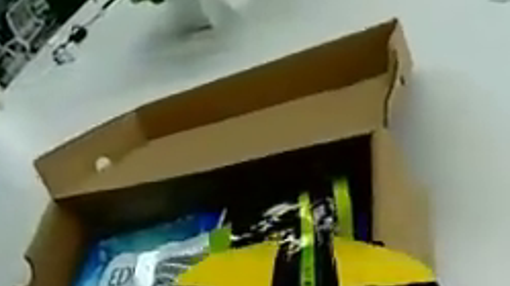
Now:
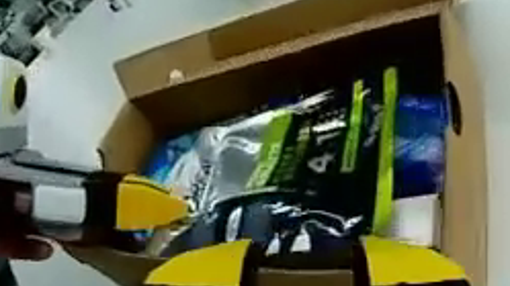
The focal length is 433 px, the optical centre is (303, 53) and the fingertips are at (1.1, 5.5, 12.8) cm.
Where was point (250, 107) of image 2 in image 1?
[183, 211]
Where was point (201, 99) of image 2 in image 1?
[130, 198]
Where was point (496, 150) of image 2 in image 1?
[450, 257]
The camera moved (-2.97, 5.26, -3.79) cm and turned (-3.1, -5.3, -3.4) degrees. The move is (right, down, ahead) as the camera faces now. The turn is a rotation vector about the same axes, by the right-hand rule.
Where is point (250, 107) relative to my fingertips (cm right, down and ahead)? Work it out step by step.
In image 1: (183, 211)
Lens distortion: too large to triangulate
Depth by eye ≈ 33.4 cm
Right of the camera = (x - centre x) * depth / focal length = (250 - 303) * 33.4 / 433 = -4.1 cm
Down from the camera = (y - centre y) * depth / focal length = (107 - 53) * 33.4 / 433 = 4.2 cm
Offset = (right, down, depth) - fingertips = (-4.1, 4.2, 33.4) - (1.1, 5.5, 12.8) = (-5.2, -1.3, 20.6) cm
Between the fingers? no
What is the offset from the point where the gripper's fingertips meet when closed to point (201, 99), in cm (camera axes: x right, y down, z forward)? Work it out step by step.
In image 1: (130, 198)
Lens distortion: too large to triangulate
Depth by eye ≈ 34.5 cm
Right of the camera ≈ -8.3 cm
Down from the camera ≈ 3.7 cm
Offset = (right, down, depth) - fingertips = (-8.3, 3.7, 34.5) - (1.1, 5.5, 12.8) = (-9.4, -1.8, 21.7) cm
Between the fingers? no
